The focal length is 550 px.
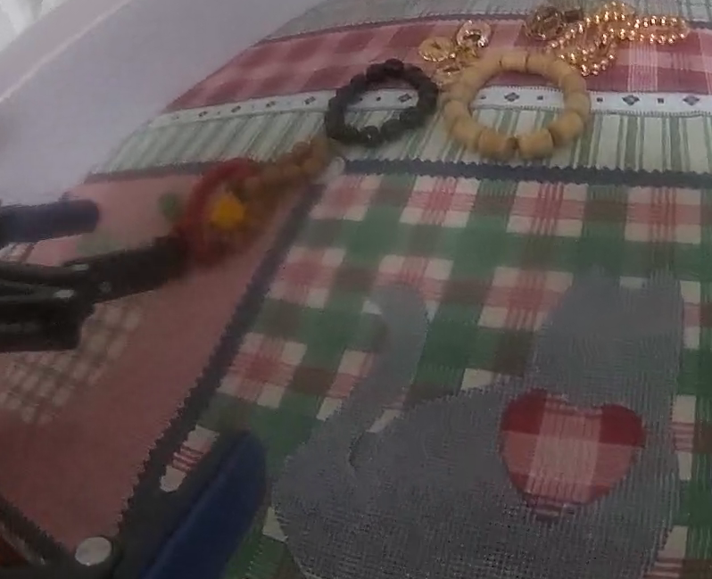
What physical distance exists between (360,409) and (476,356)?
47 mm

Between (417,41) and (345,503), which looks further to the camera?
(417,41)

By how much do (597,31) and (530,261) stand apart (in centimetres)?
19.2

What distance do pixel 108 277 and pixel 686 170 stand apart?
0.255m

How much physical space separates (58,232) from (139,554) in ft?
0.817

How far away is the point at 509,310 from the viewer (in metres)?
0.204

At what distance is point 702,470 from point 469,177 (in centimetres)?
16.9

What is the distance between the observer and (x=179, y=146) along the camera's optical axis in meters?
0.373

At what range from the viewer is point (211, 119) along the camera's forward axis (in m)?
0.381

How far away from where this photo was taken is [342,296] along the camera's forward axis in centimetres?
23.7

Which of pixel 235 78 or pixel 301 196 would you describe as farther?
pixel 235 78

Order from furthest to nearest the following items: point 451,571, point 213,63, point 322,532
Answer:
point 213,63 > point 322,532 > point 451,571

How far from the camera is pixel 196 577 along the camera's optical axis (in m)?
0.079

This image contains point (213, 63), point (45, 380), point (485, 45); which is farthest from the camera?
point (213, 63)

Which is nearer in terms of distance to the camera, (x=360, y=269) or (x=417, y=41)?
(x=360, y=269)

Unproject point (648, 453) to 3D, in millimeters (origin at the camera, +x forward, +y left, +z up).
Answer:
(152, -91, -54)

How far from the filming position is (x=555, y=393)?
0.582 feet

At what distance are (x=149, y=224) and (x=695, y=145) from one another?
31.0 cm

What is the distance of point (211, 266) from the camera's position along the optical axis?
0.278 m

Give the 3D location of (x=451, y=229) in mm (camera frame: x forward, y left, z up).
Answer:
(238, -42, 26)

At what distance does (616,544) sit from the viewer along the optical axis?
139 millimetres

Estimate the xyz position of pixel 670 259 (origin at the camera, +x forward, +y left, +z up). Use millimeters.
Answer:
(190, -123, 12)

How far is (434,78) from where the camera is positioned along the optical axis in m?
0.312
